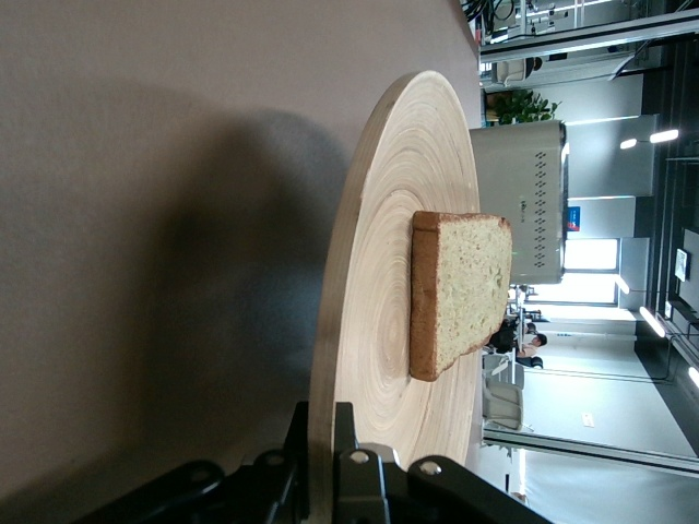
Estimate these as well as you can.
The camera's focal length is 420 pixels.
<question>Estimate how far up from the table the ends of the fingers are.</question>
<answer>I'd estimate 2.0 inches.</answer>
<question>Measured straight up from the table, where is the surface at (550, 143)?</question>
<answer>Its height is 6.0 inches.</answer>
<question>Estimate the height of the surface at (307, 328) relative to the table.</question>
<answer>It's 0.0 inches up.</answer>
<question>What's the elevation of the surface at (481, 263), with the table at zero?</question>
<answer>It's 3.7 inches up.</answer>
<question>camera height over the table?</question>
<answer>The camera is at 4.9 inches.</answer>
